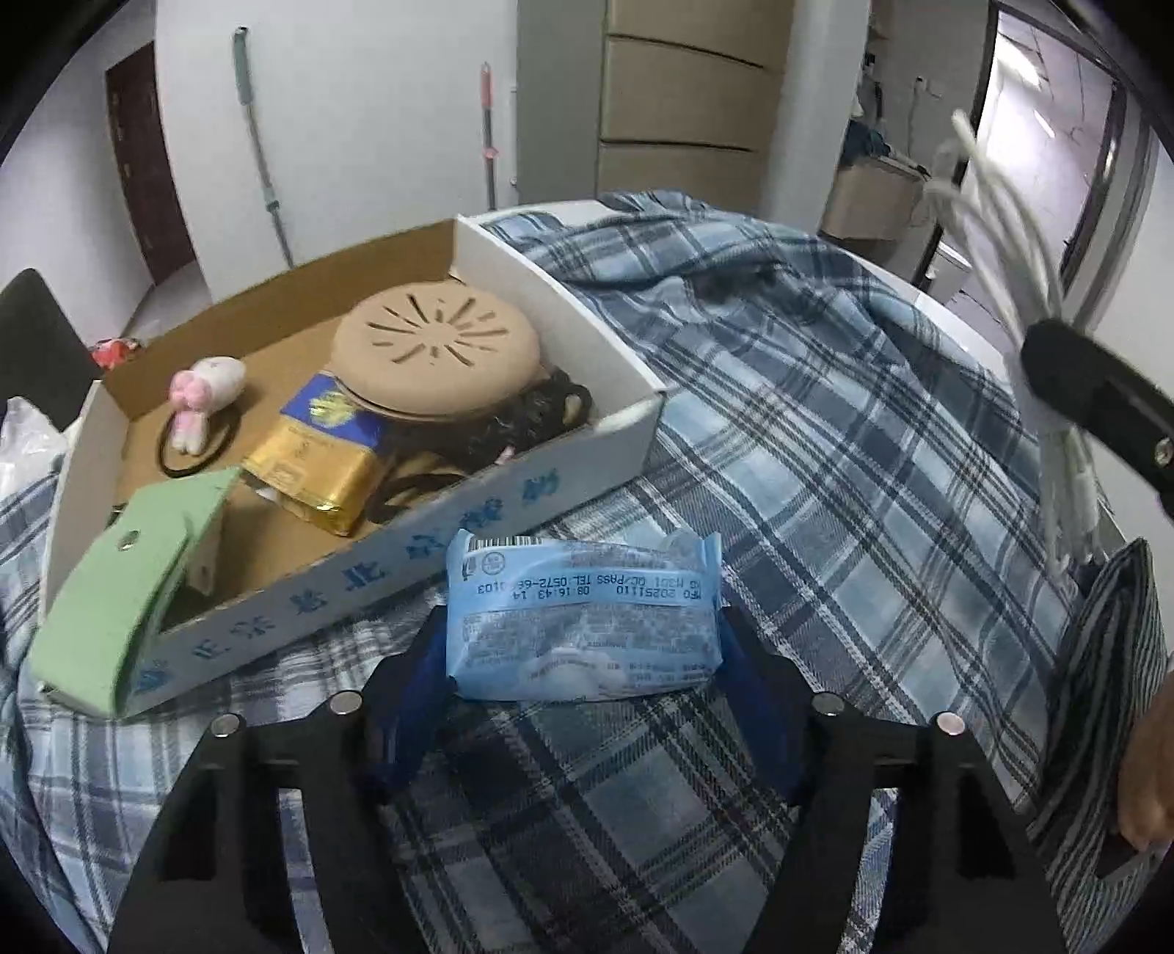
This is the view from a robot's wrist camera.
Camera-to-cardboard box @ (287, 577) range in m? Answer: Around 0.091 m.
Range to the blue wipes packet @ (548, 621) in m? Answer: Around 0.103 m.
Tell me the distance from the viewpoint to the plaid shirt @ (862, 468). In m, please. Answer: Around 0.174 m.
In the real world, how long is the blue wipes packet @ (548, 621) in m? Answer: Around 0.067 m.
